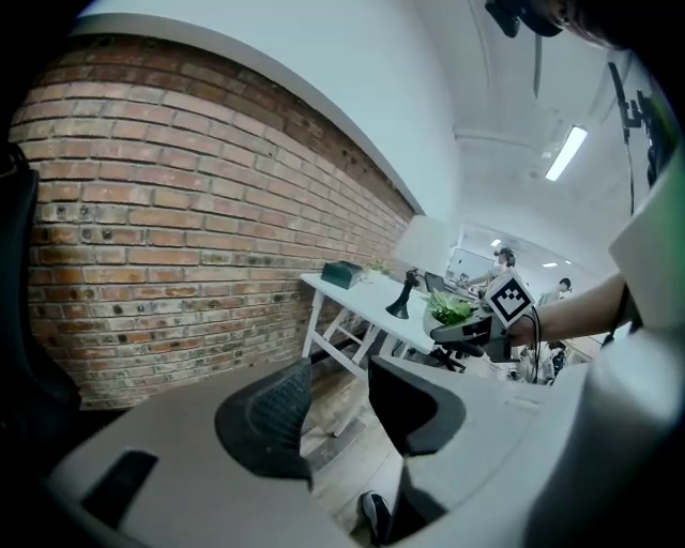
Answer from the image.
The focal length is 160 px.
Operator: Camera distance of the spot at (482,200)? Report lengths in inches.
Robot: Somewhere near 102 in.
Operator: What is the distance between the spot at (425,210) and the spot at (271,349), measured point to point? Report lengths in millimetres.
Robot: That's roughly 1687 mm.
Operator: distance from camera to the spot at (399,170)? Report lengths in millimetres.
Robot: 852 mm from the camera.
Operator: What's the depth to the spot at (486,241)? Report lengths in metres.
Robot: Somewhere near 3.87 m.
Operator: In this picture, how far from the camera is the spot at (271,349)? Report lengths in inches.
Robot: I'd say 33 in.
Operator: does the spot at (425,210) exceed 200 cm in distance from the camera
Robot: no
